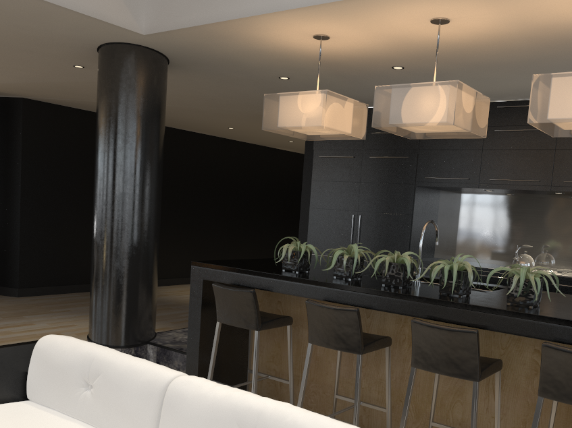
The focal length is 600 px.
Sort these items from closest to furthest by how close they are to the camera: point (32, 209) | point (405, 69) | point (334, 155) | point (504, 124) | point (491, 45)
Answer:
point (491, 45) → point (405, 69) → point (504, 124) → point (334, 155) → point (32, 209)

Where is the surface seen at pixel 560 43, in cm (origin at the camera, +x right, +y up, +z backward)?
(185, 115, -411)

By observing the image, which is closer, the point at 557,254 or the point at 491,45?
the point at 491,45

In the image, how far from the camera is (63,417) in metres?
2.63

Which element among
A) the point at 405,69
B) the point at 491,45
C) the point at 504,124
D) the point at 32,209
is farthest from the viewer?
the point at 32,209

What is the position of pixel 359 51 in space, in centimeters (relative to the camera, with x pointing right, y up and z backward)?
(57, 124, -471)

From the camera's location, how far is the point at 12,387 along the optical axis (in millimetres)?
2839

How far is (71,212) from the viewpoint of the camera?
352 inches

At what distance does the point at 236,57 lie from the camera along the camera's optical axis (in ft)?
17.1

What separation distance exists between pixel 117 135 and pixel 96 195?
56 centimetres

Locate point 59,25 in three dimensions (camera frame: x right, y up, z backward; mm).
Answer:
(-1699, 1402, -4675)

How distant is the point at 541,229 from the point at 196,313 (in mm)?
4099

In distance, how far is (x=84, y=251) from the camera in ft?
30.0

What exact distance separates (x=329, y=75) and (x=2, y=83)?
4.20 metres

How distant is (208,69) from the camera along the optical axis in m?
5.73

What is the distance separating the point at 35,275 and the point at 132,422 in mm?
6823

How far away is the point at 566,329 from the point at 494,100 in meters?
3.87

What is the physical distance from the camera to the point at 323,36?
4371 millimetres

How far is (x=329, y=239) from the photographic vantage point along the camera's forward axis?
24.0 ft

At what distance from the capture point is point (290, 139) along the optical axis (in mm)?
10935

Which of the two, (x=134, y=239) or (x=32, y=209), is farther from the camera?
(x=32, y=209)

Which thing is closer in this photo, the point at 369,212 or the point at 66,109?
the point at 369,212

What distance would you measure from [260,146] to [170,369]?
10.00m
